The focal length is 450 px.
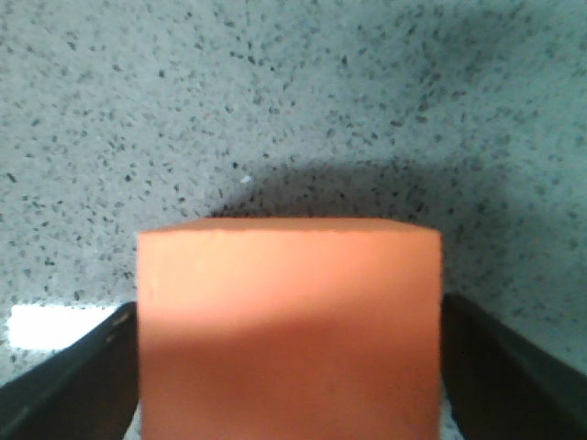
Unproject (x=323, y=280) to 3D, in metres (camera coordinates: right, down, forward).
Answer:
(0.006, 0.014, 0.089)

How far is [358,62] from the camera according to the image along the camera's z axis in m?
0.150

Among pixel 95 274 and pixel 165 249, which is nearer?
pixel 165 249

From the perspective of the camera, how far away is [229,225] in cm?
11.2

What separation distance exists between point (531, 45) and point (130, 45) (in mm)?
132

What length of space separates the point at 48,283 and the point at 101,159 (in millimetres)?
45

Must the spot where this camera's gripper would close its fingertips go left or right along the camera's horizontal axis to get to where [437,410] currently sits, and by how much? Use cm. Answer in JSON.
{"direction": "right", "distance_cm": 2.6}

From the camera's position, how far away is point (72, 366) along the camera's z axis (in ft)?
0.271

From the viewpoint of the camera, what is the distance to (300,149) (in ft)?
0.491

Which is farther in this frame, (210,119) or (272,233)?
(210,119)

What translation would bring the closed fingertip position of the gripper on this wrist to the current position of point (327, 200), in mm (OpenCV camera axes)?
(9, -35, 33)

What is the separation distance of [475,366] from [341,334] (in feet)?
0.099

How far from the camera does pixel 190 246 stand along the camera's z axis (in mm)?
89

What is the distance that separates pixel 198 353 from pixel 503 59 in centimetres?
13.2

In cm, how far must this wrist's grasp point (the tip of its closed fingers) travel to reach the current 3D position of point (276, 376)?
2.8

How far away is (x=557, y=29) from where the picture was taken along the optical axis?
15.0 cm

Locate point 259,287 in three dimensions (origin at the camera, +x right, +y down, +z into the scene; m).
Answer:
(-0.006, 0.015, 0.089)

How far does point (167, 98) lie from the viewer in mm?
150

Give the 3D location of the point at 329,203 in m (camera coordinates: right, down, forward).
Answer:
(0.013, -0.002, 0.150)

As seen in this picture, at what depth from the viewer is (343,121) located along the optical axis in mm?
150

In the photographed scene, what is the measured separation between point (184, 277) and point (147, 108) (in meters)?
0.081

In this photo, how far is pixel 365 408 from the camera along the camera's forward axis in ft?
0.291

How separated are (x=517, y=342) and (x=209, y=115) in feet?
0.360

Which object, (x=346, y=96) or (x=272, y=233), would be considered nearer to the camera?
(x=272, y=233)

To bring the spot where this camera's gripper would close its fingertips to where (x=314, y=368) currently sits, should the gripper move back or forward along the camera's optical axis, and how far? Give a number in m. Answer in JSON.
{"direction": "back", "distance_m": 0.028}
